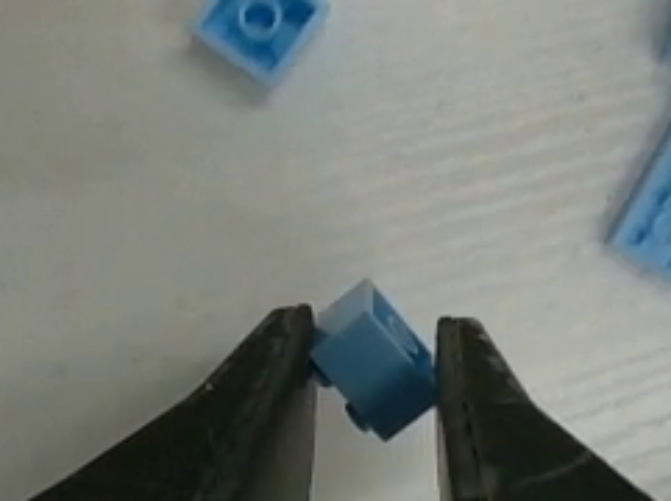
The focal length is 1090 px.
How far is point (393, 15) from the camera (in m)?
0.181
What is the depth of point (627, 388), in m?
0.192
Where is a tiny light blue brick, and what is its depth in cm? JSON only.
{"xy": [368, 354], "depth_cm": 14.4}
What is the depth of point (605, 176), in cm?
18.9
